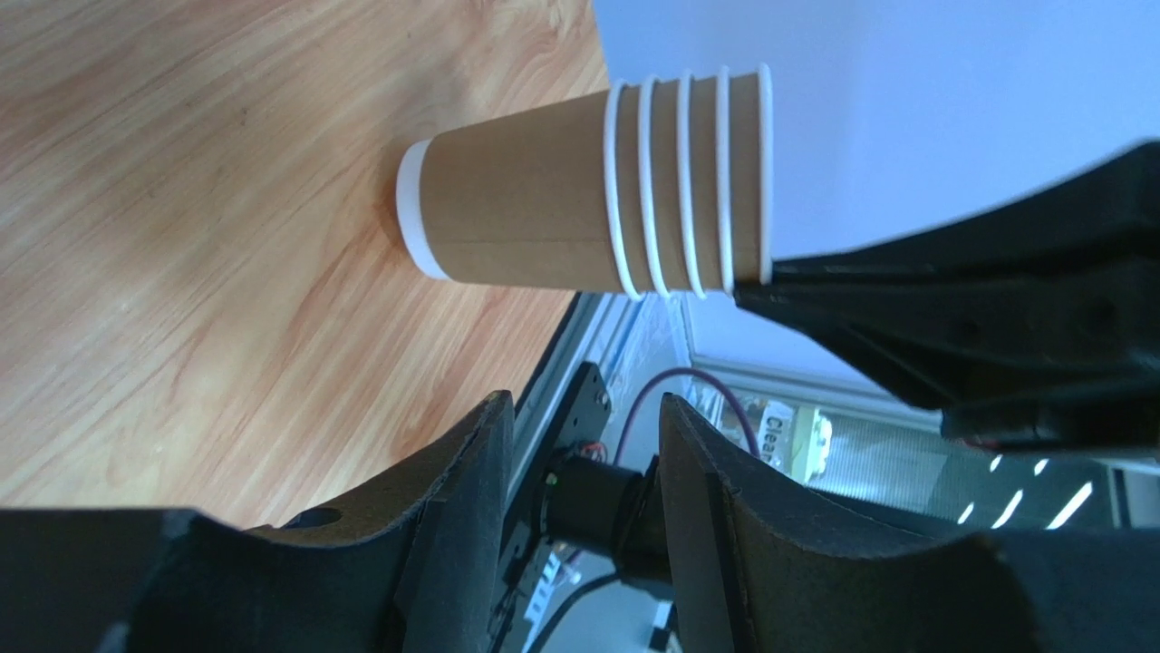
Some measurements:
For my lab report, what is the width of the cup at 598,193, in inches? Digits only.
2.8

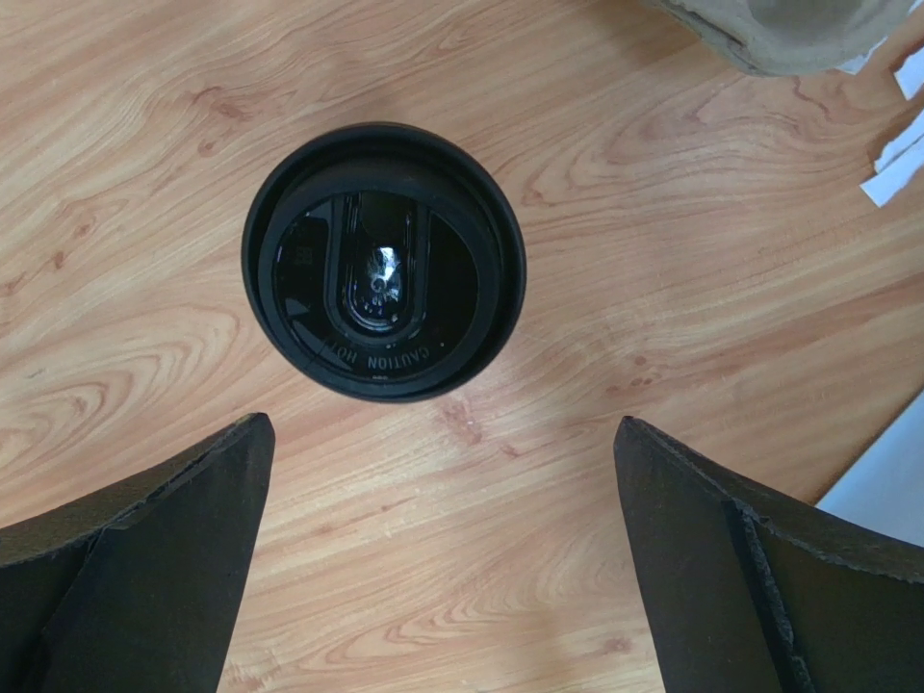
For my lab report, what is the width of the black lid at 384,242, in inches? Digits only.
3.4

